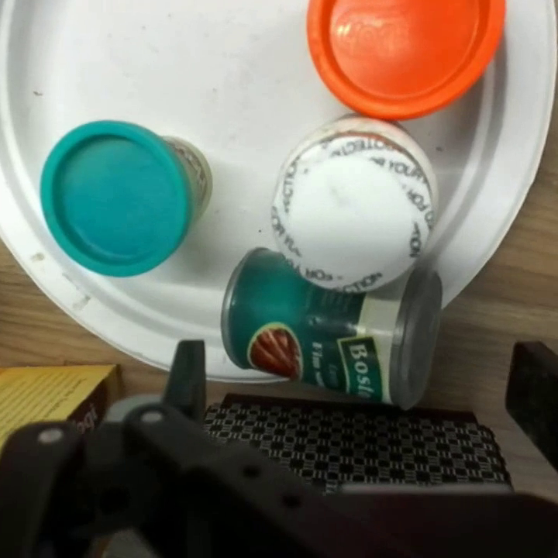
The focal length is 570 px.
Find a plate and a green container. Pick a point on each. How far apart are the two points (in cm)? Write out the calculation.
Plate: at (189, 67), depth ~ 21.7 cm
Green container: at (347, 342), depth ~ 17.1 cm
Gap across the image ~ 11.3 cm
Depth gap = 21.7 - 17.1 = 4.6 cm
Straight-line distance = sqrt(gap across the image**2 + depth gap**2) = sqrt(11.3**2 + 4.6**2) = 12.2 cm
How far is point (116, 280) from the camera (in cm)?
23.8
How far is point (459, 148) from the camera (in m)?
0.198
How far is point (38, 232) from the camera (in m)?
0.232
